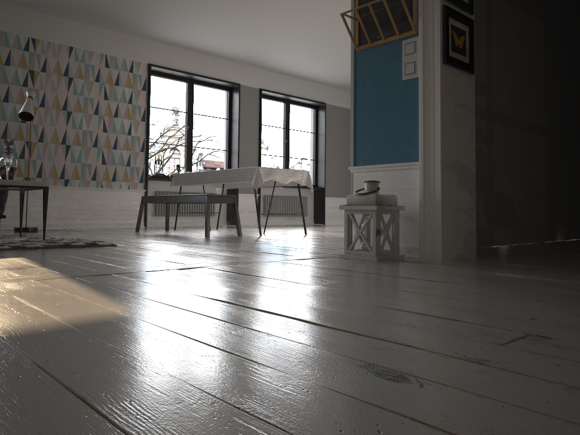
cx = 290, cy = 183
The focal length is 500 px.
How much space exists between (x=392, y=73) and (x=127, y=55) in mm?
5709

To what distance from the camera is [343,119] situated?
1123 centimetres

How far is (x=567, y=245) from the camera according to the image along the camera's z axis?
456 centimetres

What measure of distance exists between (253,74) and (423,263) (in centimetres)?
732

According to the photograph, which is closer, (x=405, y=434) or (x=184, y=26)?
(x=405, y=434)

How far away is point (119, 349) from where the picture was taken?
39.9 inches

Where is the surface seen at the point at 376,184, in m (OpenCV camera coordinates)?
(0.53, 0.01, 3.05)

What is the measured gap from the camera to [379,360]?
3.16ft

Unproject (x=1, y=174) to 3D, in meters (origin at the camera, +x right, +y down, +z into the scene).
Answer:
(-2.55, -0.08, 4.44)

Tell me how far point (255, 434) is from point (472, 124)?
295 cm

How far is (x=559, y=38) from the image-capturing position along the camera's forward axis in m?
5.54

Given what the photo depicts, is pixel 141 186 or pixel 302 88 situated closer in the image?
pixel 141 186

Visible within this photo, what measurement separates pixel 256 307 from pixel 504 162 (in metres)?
3.70

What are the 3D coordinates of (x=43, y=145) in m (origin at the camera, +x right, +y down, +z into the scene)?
(-3.41, -0.52, 6.95)

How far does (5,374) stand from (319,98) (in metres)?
10.2

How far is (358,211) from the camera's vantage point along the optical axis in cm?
301

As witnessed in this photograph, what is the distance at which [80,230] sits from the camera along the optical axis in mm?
6410

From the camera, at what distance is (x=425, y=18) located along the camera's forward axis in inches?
121

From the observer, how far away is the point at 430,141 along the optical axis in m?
3.00

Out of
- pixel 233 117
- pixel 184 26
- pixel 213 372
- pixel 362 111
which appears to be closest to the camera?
pixel 213 372

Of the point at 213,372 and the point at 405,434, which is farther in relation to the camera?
the point at 213,372

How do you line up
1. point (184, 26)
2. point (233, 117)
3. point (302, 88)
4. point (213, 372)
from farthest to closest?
point (302, 88) > point (233, 117) > point (184, 26) > point (213, 372)

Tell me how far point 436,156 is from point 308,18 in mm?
4676
